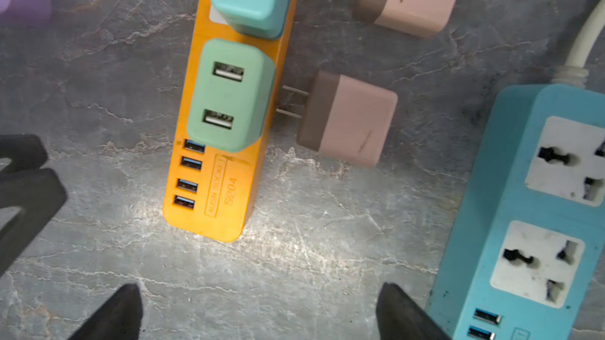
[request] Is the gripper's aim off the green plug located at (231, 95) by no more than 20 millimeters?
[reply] No
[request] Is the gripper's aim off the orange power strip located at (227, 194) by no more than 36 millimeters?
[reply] Yes
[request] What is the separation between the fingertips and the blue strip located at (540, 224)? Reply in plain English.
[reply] Around 147 millimeters, I'd say.
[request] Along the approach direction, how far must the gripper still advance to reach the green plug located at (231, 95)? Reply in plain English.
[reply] Estimated 51 millimeters.
